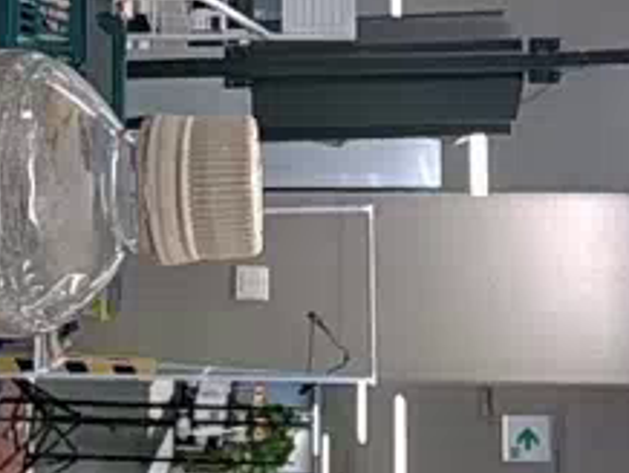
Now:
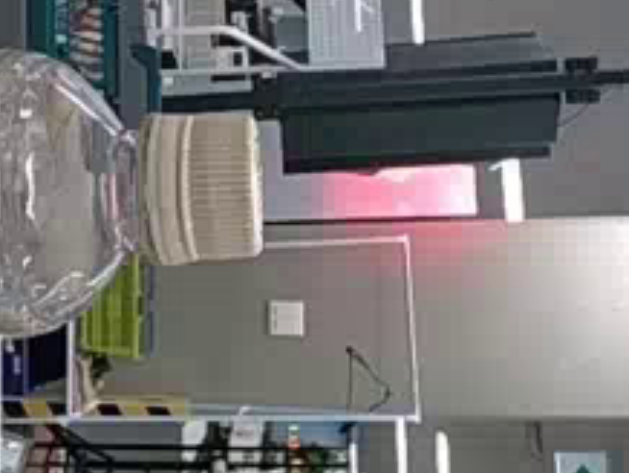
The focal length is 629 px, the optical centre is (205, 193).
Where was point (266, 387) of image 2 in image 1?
[231, 349]
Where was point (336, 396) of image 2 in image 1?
[296, 359]
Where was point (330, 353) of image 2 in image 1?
[292, 318]
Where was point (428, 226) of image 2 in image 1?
[394, 197]
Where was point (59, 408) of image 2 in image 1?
[26, 364]
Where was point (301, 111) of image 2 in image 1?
[272, 80]
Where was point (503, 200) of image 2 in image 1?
[469, 173]
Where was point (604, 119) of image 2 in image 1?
[564, 99]
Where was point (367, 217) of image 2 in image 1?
[335, 187]
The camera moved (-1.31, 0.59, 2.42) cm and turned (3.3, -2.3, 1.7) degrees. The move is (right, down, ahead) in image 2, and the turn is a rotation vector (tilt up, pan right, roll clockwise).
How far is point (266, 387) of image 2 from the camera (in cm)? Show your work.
Same point in image 1: (231, 349)
Lens distortion: small
Without the rotation = (231, 349) rotated by (-3.3, 2.3, -1.7) degrees = (262, 387)
Parallax in x = 262 − 266 = -4 px, too small to triangulate
Depth by eye ≈ 228.1 cm
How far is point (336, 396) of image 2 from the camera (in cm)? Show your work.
Same point in image 1: (296, 359)
Lens distortion: small
Without the rotation = (296, 359) rotated by (-3.3, 2.3, -1.7) degrees = (329, 396)
Parallax in x = 329 − 336 = -7 px, too small to triangulate
Depth by eye ≈ 224.2 cm
